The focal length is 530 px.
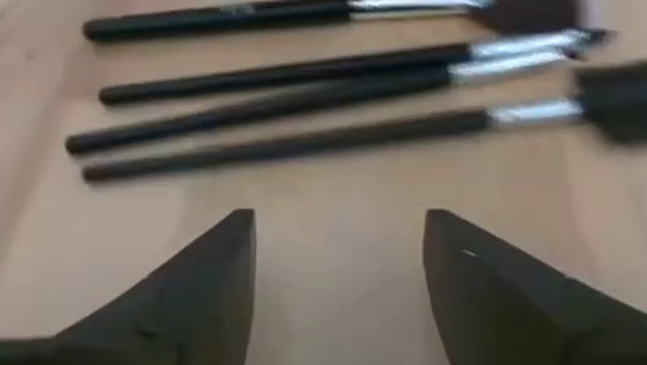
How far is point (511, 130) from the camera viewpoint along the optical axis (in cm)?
13.8

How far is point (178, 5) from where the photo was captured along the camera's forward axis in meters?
0.17

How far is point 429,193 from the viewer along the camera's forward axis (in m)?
0.13

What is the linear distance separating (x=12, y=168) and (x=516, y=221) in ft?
0.42

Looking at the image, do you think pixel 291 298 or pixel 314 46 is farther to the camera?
pixel 314 46

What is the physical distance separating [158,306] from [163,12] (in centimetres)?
12.8

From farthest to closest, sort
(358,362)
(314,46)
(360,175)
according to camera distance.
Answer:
(314,46) → (360,175) → (358,362)

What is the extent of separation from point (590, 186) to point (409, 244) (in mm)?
46

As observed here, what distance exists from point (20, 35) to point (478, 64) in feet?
0.47

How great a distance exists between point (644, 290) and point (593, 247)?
1.2cm

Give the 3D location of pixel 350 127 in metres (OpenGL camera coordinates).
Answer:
(0.007, 0.015, -0.139)

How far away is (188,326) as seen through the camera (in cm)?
6.1

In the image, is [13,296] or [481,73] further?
[481,73]

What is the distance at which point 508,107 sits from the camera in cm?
14.1

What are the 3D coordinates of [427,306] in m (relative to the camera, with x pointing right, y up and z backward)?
(0.022, -0.026, -0.116)

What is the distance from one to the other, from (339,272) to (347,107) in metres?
0.05

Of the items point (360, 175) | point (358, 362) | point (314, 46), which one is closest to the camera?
point (358, 362)

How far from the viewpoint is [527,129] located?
5.43 inches

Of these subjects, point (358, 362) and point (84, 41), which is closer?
point (358, 362)

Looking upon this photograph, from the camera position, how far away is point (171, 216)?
12.9cm

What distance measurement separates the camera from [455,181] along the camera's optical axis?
0.13 m

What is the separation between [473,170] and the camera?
0.13 meters

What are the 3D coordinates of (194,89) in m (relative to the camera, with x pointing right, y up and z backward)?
(-0.037, 0.026, -0.148)
